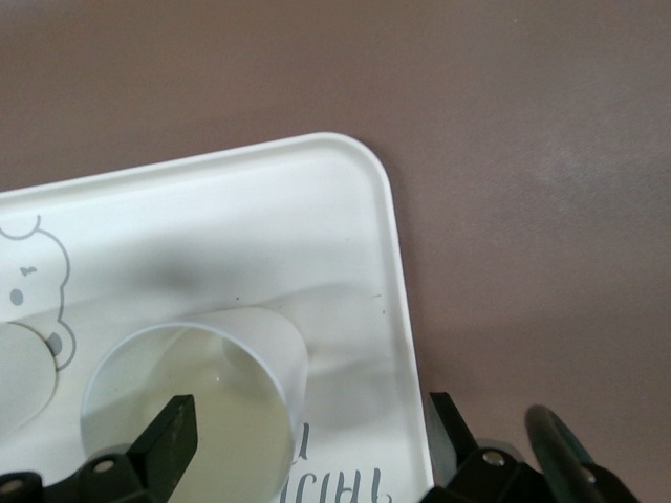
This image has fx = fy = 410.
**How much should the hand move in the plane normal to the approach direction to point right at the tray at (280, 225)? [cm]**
left by 1.9 cm and up by 6.8 cm

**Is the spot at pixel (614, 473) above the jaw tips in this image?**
no

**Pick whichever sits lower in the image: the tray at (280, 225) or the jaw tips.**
the jaw tips

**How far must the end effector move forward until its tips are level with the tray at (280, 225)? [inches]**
roughly 2.3 in

